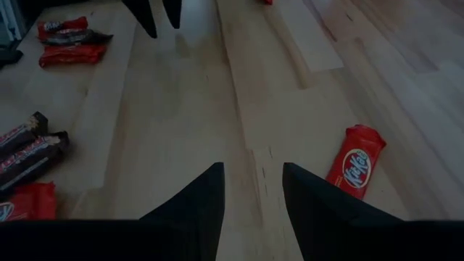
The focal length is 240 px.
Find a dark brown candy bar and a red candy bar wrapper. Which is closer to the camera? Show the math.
Dark brown candy bar: pixel (25, 167), depth ~ 21.9 cm
Red candy bar wrapper: pixel (353, 165), depth ~ 19.4 cm
Compare the depths: 19.4 < 21.9
Closer to the camera: red candy bar wrapper
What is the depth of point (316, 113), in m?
0.24
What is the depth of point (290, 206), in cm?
9.6
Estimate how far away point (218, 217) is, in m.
0.09
